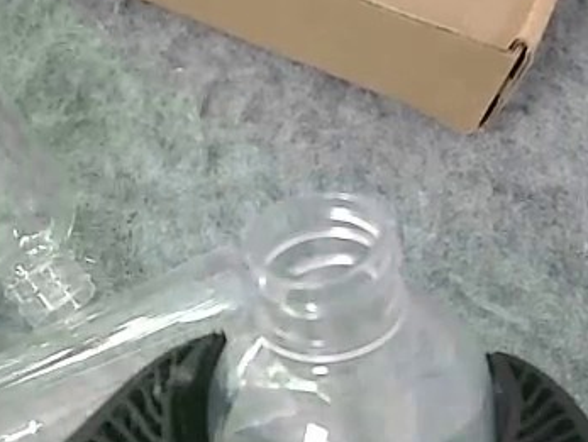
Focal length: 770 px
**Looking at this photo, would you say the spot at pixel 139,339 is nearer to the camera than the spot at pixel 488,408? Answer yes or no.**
No

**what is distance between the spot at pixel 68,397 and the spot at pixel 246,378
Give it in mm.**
Best guess: 105 millimeters.

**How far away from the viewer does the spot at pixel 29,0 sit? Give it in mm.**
Approximately 244 millimeters.

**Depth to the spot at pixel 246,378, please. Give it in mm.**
120 millimeters from the camera.

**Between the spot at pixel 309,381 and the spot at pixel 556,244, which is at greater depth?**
The spot at pixel 556,244, by depth.

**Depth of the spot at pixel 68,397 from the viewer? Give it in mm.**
About 208 millimeters from the camera.

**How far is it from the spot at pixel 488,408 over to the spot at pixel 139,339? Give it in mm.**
About 122 millimeters.

